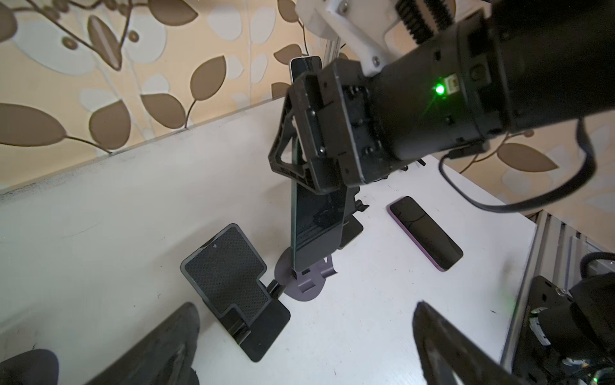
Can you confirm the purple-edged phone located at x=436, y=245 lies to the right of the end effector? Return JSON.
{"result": true}
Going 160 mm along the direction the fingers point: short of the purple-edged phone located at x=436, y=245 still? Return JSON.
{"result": true}
